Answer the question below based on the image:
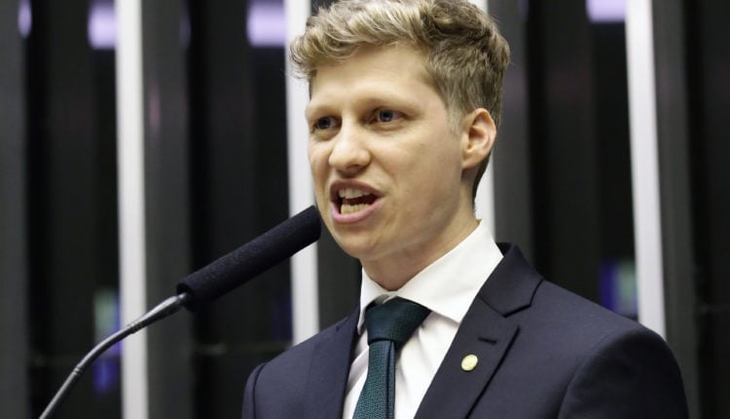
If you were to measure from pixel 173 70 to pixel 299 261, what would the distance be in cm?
76

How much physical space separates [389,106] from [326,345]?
517 millimetres

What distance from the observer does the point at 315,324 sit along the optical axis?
7488 millimetres

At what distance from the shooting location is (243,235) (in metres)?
7.68

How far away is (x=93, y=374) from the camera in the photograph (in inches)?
304

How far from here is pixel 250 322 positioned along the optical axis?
768 centimetres

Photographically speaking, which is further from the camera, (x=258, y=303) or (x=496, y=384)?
(x=258, y=303)

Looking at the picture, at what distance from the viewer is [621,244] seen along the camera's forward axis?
7102 mm

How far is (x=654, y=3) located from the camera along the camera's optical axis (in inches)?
277

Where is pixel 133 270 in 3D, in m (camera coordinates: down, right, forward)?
(0.20, -0.75, 7.47)

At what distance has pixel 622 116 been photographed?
7125mm

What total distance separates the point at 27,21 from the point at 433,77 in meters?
4.75

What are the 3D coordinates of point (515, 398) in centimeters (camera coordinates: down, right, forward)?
(23, 19, 287)

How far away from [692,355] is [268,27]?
184 centimetres

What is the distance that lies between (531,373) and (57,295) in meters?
4.98

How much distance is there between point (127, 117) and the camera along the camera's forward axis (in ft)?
24.7

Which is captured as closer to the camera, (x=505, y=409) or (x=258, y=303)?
(x=505, y=409)

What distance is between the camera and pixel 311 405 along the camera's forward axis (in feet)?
10.8

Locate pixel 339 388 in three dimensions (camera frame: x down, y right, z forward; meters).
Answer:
(0.25, -0.04, 3.24)

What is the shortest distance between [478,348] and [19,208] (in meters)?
4.66
